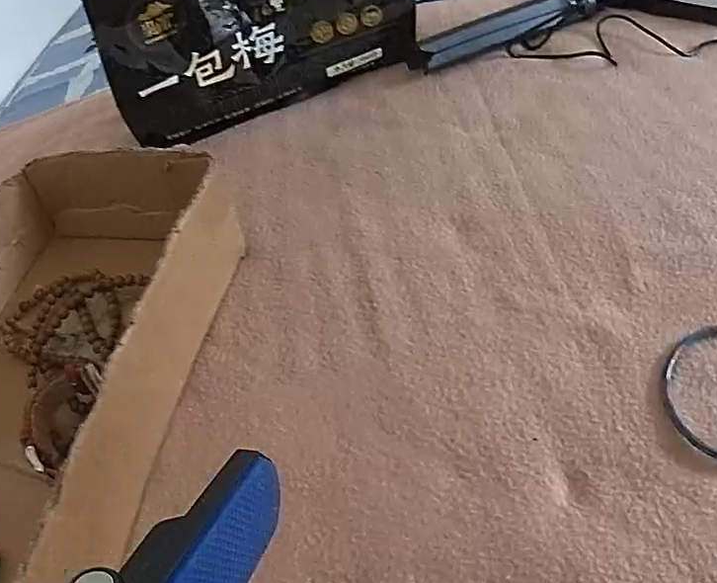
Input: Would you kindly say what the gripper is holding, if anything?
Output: Nothing that can be seen
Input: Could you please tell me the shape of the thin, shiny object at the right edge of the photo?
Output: A round ring
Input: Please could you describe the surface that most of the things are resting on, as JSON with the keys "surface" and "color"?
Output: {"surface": "soft, fuzzy fabric", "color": "pink"}
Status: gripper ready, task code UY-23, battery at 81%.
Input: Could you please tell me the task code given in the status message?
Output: The task code is UY-23.
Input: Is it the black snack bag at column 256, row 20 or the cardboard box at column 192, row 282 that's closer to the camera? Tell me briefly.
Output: The cardboard box is the nearer one.
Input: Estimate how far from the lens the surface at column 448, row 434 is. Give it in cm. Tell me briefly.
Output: Its depth is about 24.0 centimeters.
